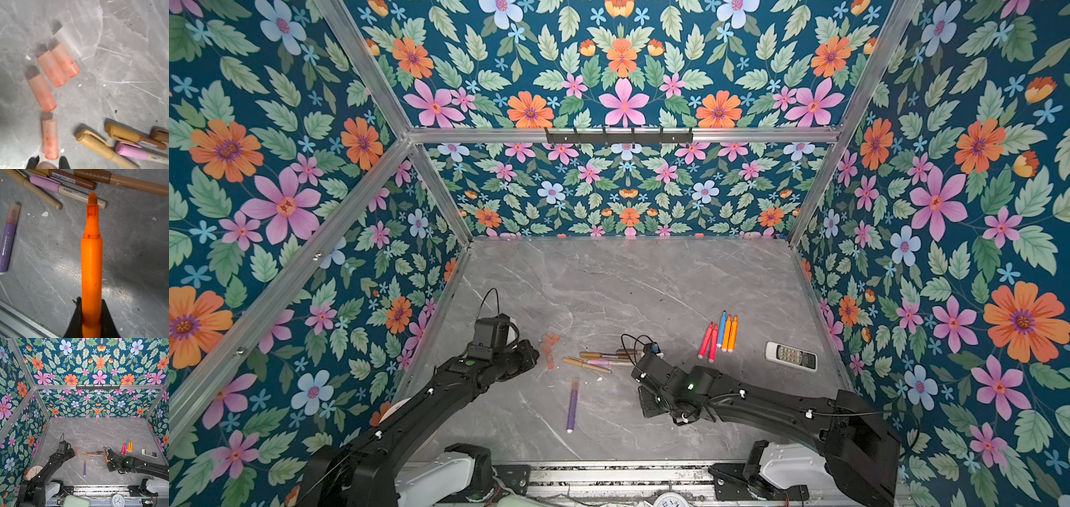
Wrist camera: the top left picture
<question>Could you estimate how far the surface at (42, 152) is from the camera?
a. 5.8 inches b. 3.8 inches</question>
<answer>a</answer>
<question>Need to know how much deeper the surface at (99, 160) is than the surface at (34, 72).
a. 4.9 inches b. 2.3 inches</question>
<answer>b</answer>
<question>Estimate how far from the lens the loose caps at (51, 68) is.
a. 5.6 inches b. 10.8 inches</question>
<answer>a</answer>
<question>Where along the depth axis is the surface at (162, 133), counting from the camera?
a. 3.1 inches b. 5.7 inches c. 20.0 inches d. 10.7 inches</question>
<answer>d</answer>
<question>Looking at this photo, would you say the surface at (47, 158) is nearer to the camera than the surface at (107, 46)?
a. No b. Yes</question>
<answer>b</answer>
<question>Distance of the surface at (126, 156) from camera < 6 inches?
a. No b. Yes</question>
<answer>a</answer>
